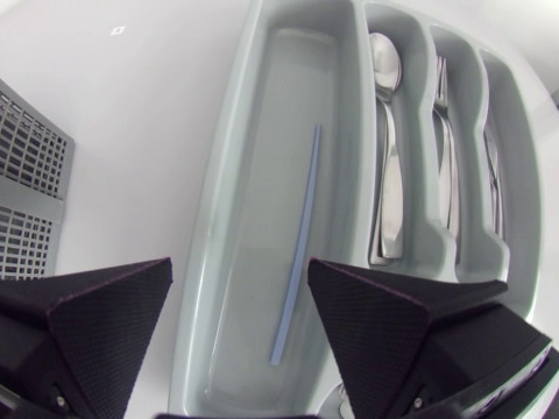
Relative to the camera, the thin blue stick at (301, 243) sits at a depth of 7.1 inches.
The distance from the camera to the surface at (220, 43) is 8.5 inches.
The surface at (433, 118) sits 7.8 inches from the camera.
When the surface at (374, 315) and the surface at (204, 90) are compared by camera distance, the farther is the surface at (204, 90).
